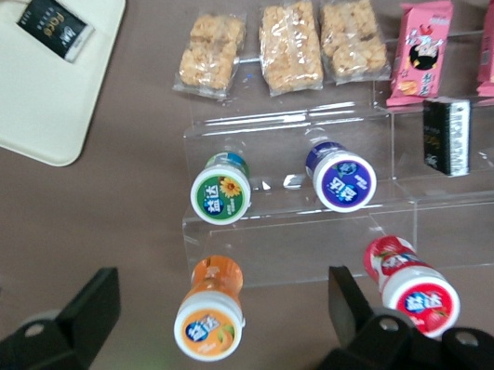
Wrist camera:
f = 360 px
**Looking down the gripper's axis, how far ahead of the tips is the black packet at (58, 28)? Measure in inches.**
12.0 in.

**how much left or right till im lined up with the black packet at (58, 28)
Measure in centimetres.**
22.8 cm left.

